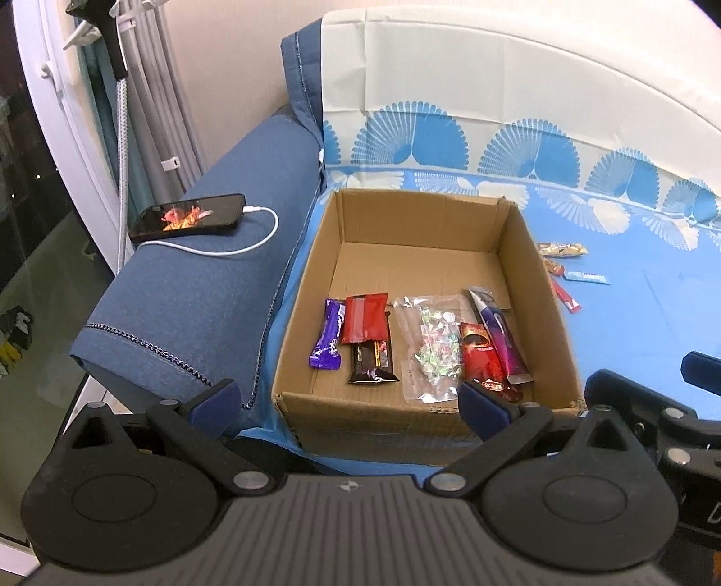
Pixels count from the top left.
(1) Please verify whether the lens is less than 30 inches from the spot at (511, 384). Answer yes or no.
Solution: yes
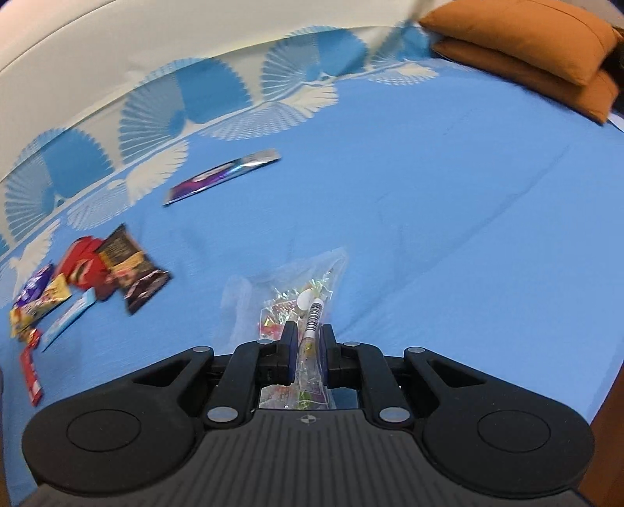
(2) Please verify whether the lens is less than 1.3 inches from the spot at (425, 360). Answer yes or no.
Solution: no
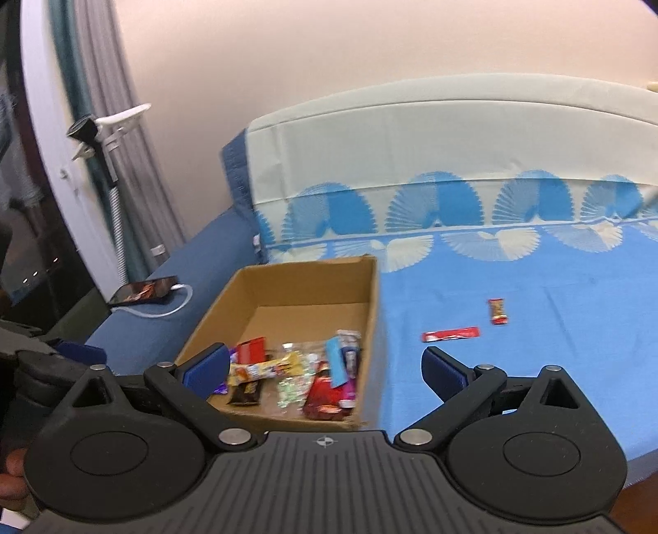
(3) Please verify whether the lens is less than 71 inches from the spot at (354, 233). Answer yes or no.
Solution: yes
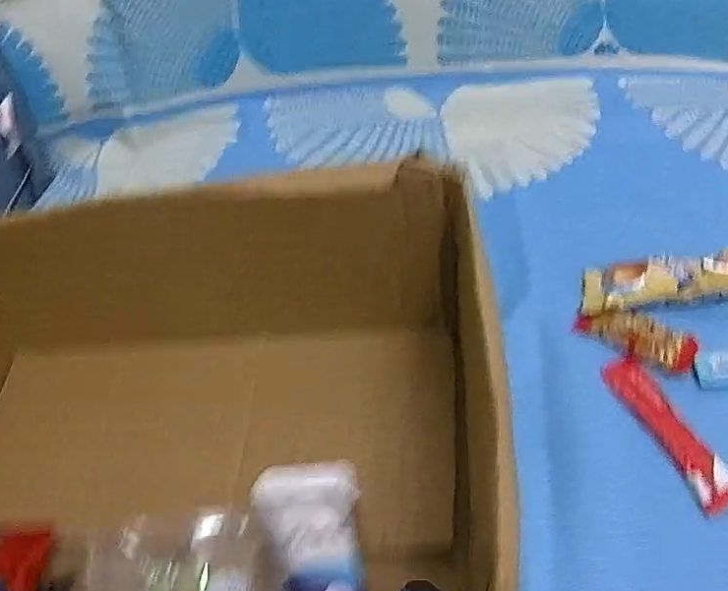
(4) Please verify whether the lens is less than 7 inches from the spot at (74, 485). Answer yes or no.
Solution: no
